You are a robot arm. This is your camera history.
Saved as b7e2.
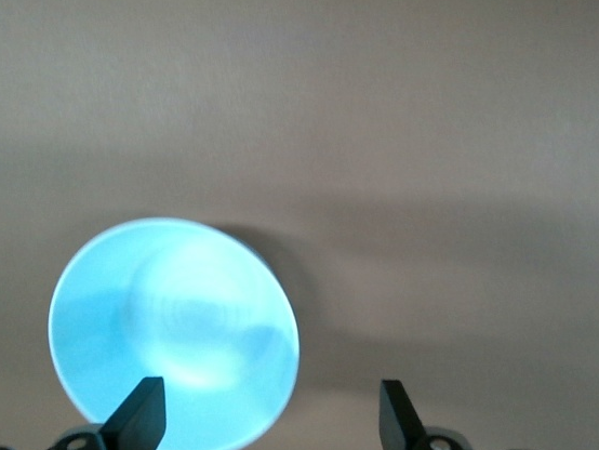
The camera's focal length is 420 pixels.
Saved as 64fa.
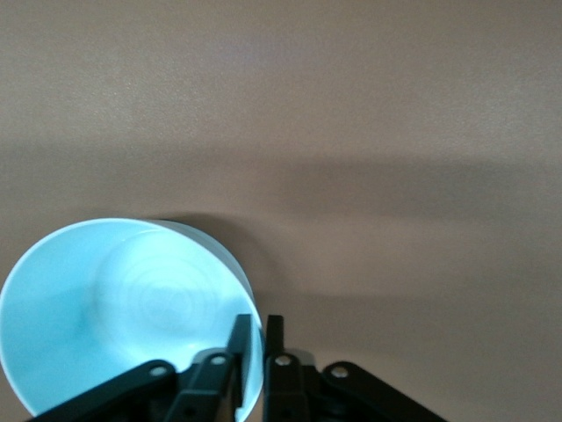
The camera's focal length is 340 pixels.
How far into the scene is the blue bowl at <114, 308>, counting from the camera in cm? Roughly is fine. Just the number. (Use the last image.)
19
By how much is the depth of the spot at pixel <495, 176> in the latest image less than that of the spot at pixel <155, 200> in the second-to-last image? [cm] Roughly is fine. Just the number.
6
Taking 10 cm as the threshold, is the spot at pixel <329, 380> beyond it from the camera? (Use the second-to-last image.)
Yes
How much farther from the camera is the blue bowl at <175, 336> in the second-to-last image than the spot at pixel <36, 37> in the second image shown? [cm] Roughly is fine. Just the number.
7
